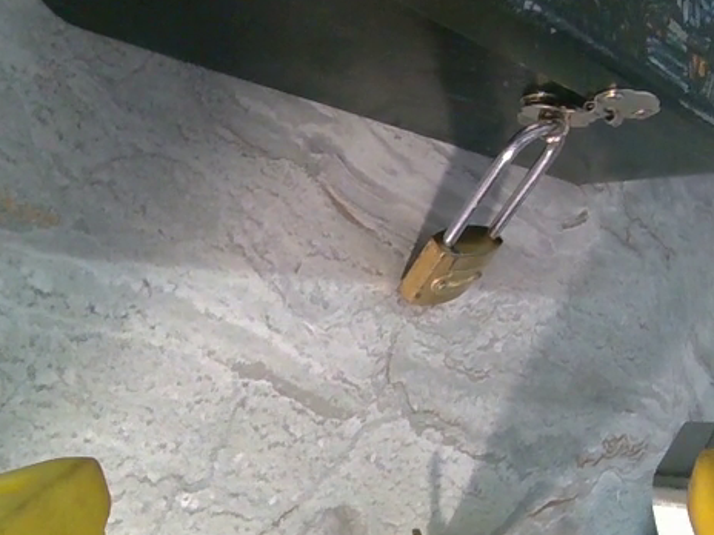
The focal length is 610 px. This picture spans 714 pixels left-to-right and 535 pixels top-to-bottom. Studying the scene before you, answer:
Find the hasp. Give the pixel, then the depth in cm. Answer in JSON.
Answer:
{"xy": [630, 103], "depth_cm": 14.7}

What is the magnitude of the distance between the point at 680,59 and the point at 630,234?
0.177m

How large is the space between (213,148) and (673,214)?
291 mm

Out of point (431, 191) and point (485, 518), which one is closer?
point (431, 191)

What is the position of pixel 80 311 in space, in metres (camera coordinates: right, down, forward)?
(-0.063, 0.010, 0.142)

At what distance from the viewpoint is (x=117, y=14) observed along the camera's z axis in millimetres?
132

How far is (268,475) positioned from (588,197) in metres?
0.199

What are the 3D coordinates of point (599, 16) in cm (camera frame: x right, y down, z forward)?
(5.1, -5.3, 12.4)

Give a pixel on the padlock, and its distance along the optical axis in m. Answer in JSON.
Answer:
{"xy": [448, 268], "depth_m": 0.190}

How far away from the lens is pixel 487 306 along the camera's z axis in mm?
236

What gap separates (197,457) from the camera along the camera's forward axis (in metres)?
0.161

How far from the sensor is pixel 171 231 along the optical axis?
0.155 metres

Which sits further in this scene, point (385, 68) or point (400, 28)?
point (385, 68)

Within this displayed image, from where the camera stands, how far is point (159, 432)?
154 mm

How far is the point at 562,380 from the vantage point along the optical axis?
273 mm

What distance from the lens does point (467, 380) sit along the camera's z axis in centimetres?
23.0

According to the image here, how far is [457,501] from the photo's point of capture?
0.228 m

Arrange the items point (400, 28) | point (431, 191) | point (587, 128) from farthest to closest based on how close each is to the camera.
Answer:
point (431, 191)
point (587, 128)
point (400, 28)

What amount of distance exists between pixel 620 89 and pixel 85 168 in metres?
0.127
